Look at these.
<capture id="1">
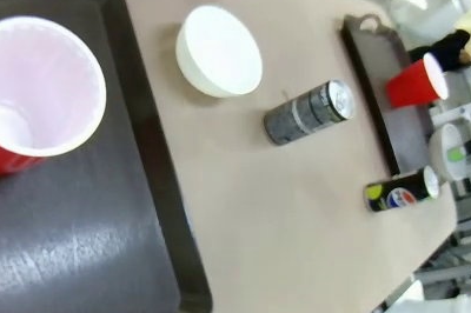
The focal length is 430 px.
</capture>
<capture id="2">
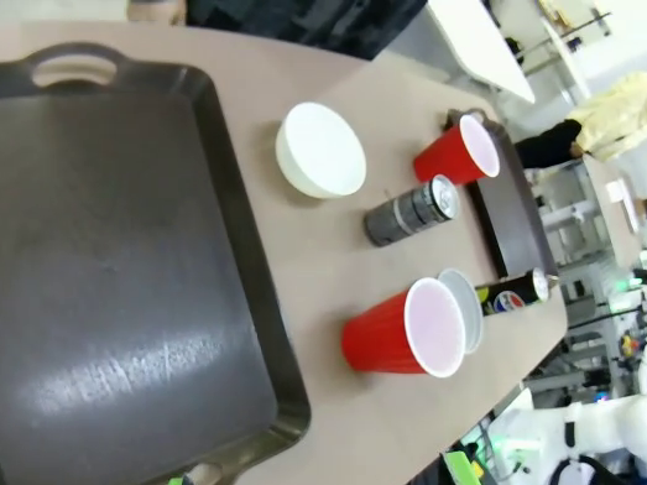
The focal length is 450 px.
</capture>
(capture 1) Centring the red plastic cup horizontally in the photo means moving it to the right.
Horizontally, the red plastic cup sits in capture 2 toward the right.
